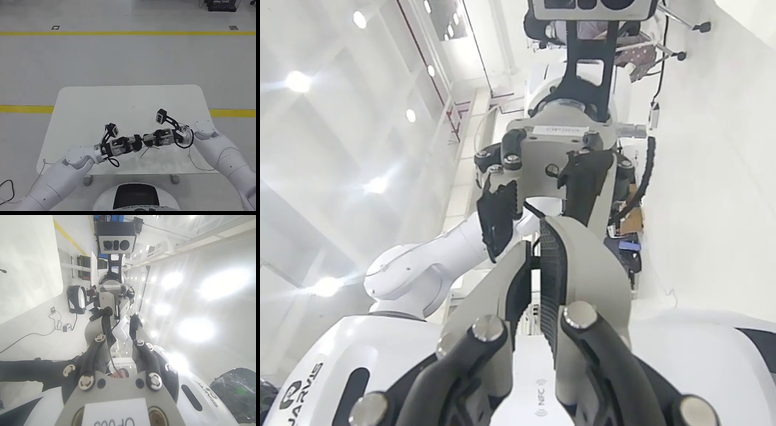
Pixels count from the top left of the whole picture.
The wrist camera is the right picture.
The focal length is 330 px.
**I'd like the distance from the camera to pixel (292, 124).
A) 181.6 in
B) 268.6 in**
A

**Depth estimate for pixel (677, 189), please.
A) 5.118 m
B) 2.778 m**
B

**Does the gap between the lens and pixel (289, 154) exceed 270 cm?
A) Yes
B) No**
A

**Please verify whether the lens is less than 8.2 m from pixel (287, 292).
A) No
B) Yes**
B

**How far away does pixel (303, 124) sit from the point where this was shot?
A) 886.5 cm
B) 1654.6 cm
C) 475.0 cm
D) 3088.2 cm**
C

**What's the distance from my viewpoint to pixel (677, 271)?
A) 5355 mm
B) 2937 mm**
B

